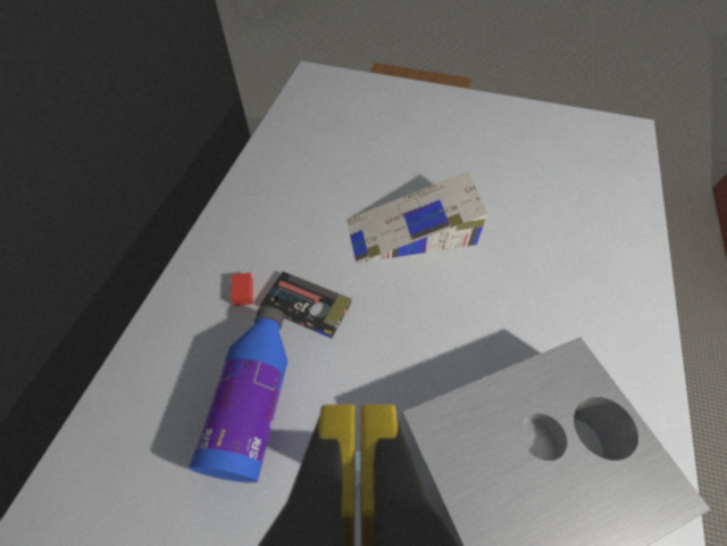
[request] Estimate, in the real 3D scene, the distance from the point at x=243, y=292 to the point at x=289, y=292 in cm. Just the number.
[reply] 5.2
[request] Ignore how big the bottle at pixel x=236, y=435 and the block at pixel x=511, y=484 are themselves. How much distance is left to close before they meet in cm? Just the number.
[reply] 11.9
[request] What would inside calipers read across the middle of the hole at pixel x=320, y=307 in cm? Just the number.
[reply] 2.6
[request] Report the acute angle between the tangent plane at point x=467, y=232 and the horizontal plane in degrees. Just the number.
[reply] 90
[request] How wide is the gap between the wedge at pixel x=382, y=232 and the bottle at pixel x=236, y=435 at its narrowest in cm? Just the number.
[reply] 12.1
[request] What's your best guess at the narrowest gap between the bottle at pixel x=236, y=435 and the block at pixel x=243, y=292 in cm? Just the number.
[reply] 3.2
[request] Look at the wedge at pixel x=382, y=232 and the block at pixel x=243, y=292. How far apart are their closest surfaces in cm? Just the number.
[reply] 12.8
